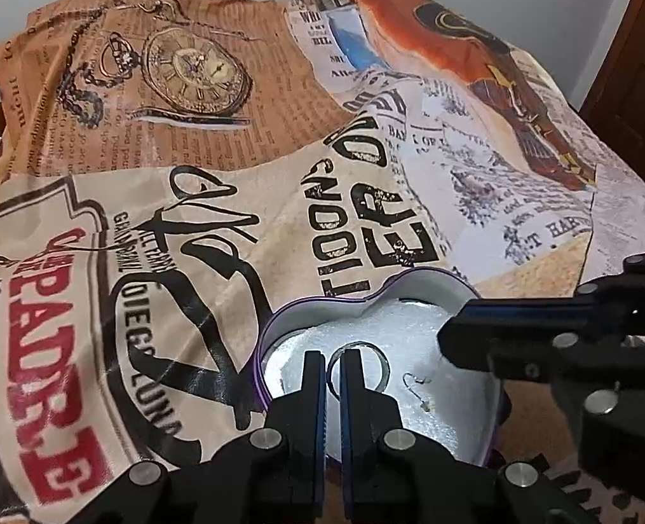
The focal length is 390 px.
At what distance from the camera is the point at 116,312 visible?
0.516ft

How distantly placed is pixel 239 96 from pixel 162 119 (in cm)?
10.1

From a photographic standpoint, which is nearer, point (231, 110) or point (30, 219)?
point (30, 219)

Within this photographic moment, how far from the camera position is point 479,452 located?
0.408 feet

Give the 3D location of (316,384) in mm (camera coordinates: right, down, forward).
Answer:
(-2, 34, 105)

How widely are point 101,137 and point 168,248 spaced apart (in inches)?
6.64

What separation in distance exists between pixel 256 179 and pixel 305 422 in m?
0.246

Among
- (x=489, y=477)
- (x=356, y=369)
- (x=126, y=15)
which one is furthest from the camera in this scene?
(x=126, y=15)

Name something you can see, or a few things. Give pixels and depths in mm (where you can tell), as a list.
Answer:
- small hook earring (428,404): 140 mm
- silver ring (375,357)
- heart-shaped purple tin (271,344): 147 mm
- bedspread (220,211): 258 mm

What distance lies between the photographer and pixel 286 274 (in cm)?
19.0

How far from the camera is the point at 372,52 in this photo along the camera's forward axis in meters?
0.509

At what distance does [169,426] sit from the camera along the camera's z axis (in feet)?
0.474

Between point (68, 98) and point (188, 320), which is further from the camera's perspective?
point (68, 98)

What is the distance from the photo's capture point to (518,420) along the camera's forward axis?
14.8 centimetres

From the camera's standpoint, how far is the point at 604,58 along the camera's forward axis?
1430 mm

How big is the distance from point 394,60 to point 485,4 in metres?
1.182

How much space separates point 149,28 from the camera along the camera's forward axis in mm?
338

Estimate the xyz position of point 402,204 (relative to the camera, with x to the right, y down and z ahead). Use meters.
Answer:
(0.050, -0.036, 0.240)
